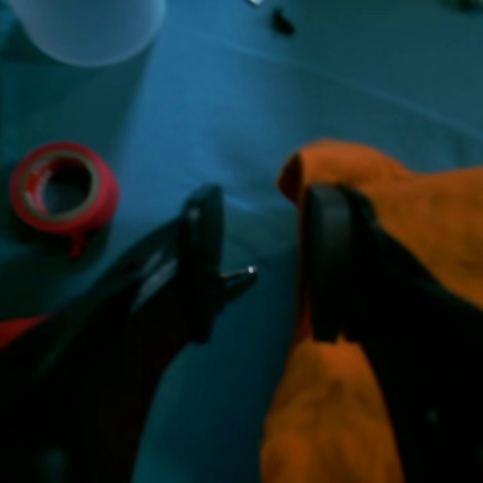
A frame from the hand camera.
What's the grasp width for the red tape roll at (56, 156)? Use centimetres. Approximately 5.3 centimetres
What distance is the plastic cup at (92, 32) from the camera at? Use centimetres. Approximately 19.6 centimetres
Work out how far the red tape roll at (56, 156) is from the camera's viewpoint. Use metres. Approximately 0.186 metres
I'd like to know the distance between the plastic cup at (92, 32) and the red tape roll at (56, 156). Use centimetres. Approximately 7.1 centimetres
